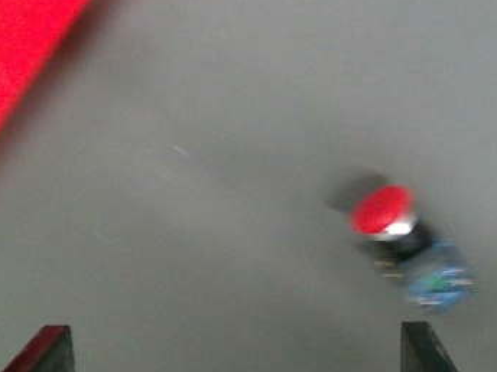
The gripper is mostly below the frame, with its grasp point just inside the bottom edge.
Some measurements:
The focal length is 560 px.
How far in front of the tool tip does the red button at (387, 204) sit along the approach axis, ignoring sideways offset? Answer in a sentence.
Projected onto the approach axis, the distance from the fingertips to the red button at (387, 204) comes to 0.175m.
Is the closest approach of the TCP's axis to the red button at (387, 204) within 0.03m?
nope
